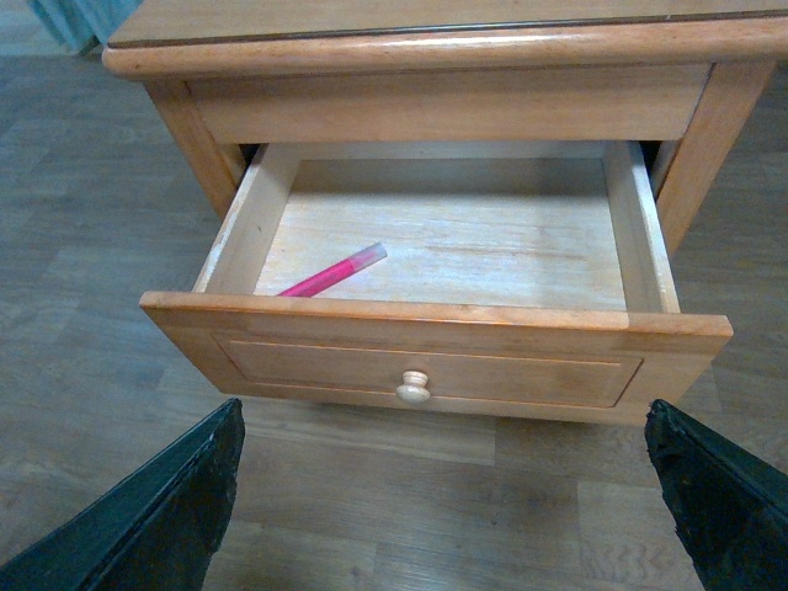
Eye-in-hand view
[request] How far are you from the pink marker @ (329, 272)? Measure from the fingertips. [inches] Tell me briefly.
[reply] Straight-line range from the fingertips to the pink marker @ (329, 272): 14.0in.
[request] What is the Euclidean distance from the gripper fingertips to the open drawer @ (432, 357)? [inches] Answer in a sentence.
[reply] Distance from the claw tips to the open drawer @ (432, 357) is estimated at 9.1in.
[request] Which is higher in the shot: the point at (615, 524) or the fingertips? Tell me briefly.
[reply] The fingertips are higher in the shot.
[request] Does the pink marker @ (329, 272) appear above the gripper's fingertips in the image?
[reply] Yes.
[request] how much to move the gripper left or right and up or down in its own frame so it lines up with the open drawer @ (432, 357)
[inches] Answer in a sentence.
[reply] Aligning the claw with the open drawer @ (432, 357) in the end effector's frame takes 0.7in right and 5.1in down.
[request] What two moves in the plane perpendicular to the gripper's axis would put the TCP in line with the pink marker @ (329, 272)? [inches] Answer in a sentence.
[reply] The alignment correction needed for the pink marker @ (329, 272) in the gripper frame is 2.7in left and 5.2in down.
